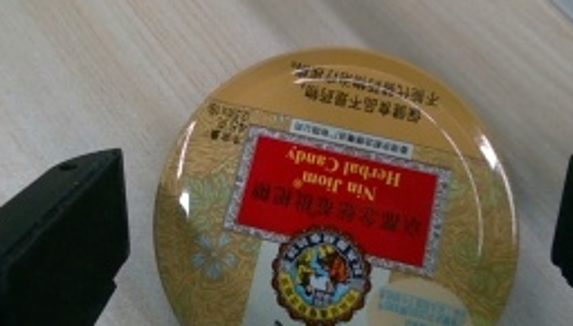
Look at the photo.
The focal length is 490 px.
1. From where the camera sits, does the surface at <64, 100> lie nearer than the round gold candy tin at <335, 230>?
no
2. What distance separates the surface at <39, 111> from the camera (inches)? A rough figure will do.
about 5 in
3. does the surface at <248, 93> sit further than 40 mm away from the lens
yes
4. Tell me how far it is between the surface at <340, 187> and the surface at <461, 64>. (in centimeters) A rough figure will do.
about 5 cm
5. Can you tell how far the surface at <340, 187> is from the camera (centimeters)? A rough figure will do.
about 10 cm
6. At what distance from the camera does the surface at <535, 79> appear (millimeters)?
about 123 mm
